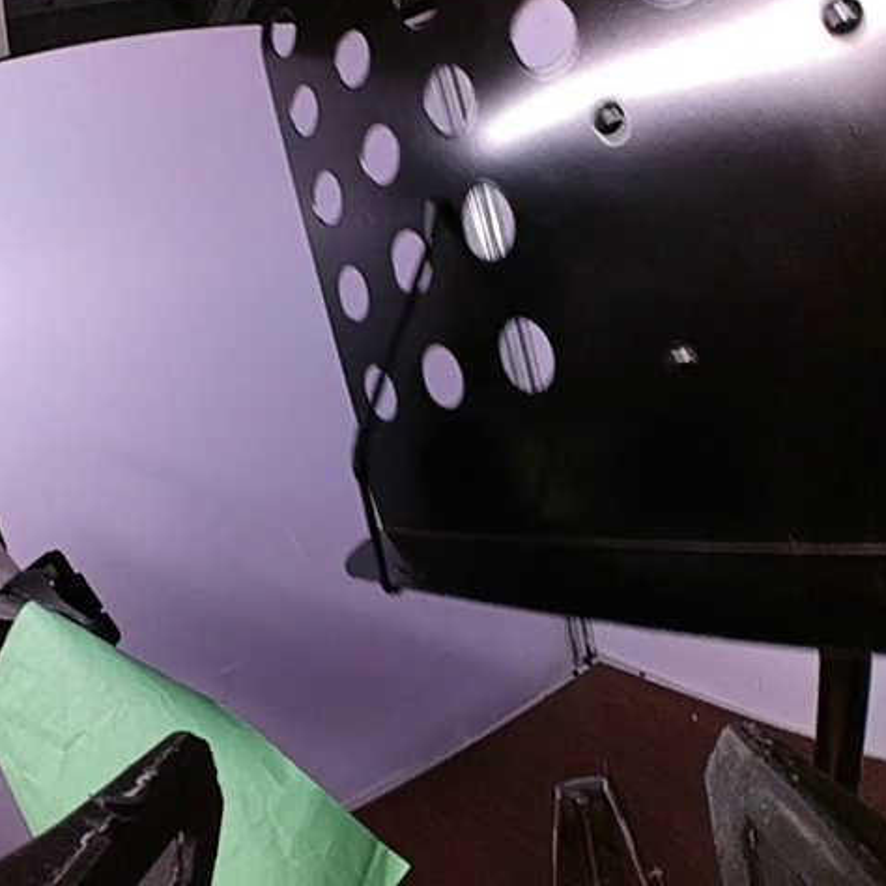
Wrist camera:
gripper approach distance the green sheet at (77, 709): 97 millimetres
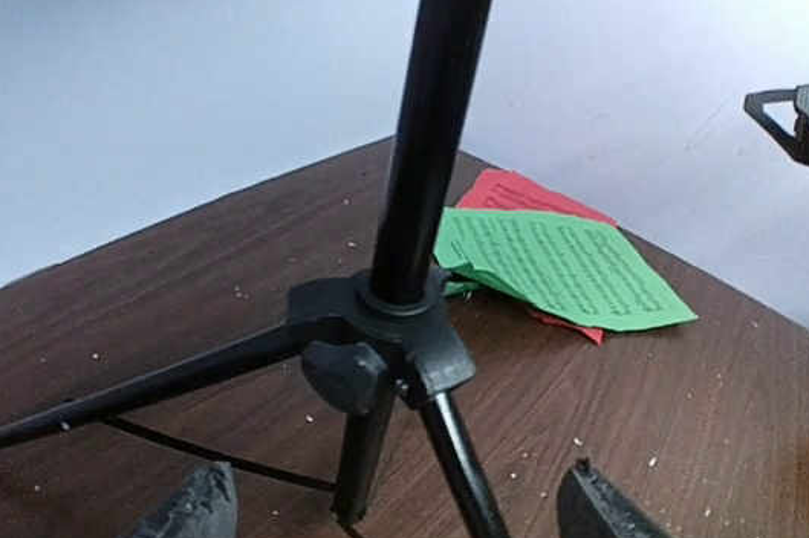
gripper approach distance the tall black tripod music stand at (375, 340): 67 millimetres
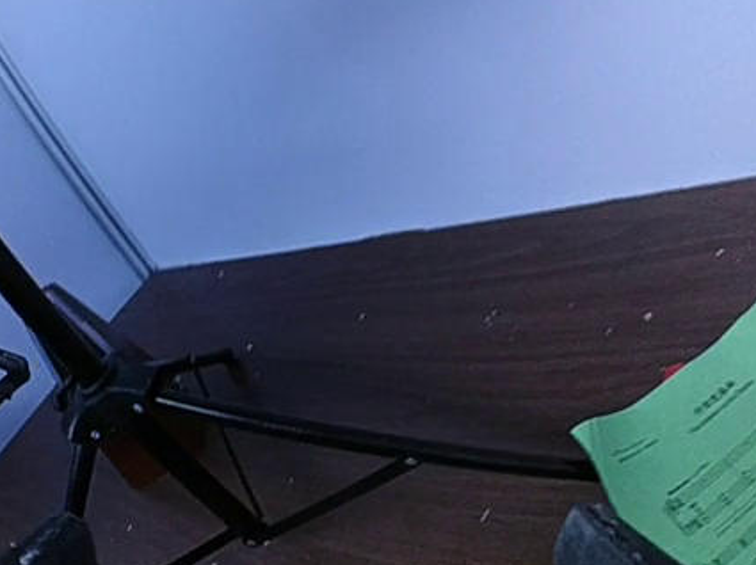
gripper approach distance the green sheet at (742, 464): 126 millimetres
